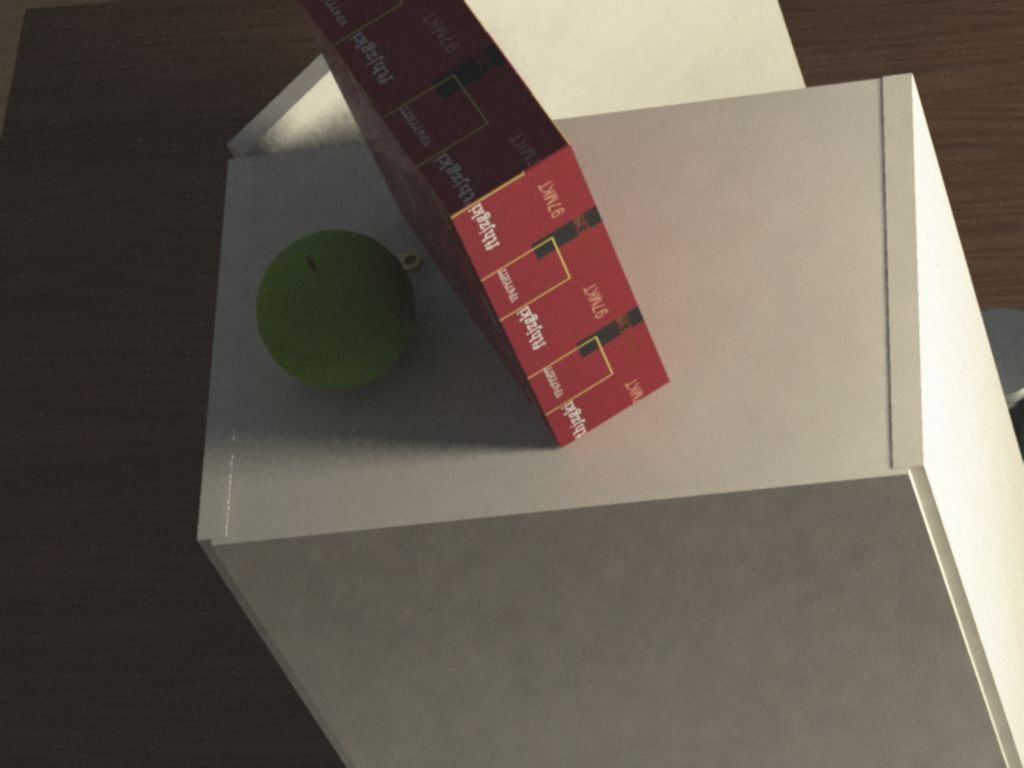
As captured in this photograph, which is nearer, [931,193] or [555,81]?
[931,193]

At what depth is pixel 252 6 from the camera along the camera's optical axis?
2901 mm

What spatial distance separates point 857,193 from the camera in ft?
6.19

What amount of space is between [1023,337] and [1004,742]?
18.47 inches

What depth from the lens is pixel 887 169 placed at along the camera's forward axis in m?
1.89

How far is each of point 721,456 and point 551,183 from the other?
0.631 feet

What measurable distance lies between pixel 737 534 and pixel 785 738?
219mm

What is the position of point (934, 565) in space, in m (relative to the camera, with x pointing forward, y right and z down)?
(1.872, 0.204, 0.088)

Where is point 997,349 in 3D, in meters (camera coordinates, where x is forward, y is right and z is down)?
(2.450, 0.307, -0.022)

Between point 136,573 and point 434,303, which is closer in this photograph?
point 434,303

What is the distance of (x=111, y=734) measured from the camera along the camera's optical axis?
8.527ft

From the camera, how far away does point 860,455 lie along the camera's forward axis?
5.939 ft

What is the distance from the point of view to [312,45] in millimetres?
2866

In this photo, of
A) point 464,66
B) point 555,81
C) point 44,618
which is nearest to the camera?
point 464,66

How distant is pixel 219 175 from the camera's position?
2.83m

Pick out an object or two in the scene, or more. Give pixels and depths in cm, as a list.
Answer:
- box [493, 202]: 169.5 cm

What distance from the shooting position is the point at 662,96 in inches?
88.26

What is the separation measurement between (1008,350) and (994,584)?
0.45 metres
